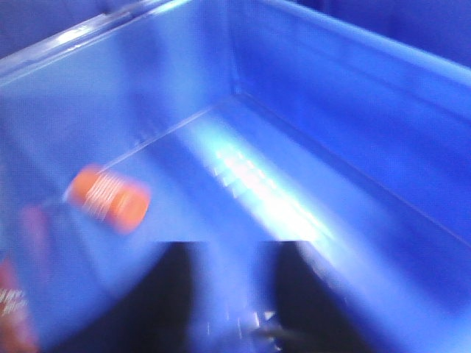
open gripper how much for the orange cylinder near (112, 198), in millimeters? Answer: 56 millimeters
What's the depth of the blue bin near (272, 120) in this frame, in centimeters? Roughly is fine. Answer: 47 centimeters
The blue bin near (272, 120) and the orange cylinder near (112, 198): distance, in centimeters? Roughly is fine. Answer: 22 centimeters
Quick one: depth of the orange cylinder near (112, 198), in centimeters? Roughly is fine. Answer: 41 centimeters
